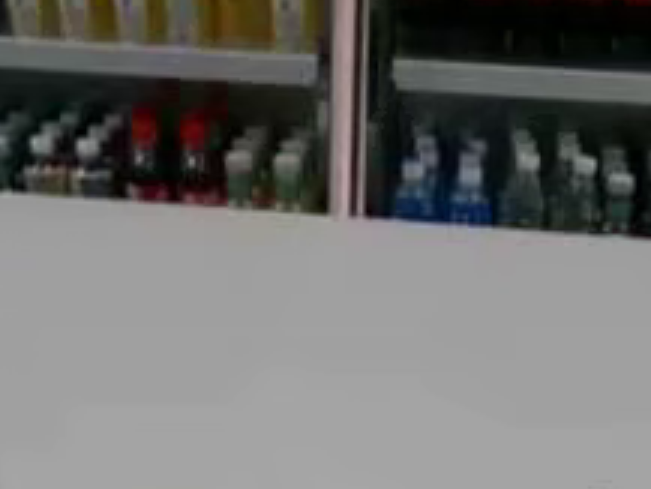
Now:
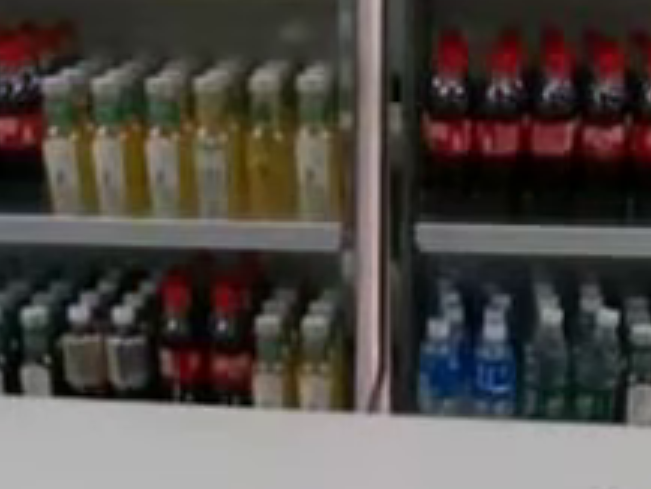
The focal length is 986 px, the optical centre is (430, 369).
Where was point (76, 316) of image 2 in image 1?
[38, 147]
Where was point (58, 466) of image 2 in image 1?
[33, 257]
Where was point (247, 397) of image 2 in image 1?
hidden
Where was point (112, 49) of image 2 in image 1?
out of view
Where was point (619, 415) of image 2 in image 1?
hidden
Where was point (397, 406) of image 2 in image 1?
hidden
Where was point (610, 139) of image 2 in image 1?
out of view
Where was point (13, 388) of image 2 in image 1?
out of view
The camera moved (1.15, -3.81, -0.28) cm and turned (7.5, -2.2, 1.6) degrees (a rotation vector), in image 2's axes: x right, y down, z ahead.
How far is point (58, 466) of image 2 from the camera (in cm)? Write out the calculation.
In image 1: (33, 257)
Lens distortion: small
With the camera's turn undone = (33, 257) rotated by (-7.5, 2.2, -1.6) degrees = (77, 398)
Shift in y = 398 - 466 = -68 px
Pixels from centre = 398 - 369 = 29 px
Depth = (focal length * move down - pixels from centre * move ahead) / shift = (986 * (-3.81) - 29 * (-0.28)) / (-68) = (-3756.66 - (-8.12)) / (-68) = -3748.54 / (-68) = 55.1 cm
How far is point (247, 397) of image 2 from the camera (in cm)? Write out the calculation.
In image 1: hidden, so can't triangulate
Depth by eye ≈ 149.3 cm
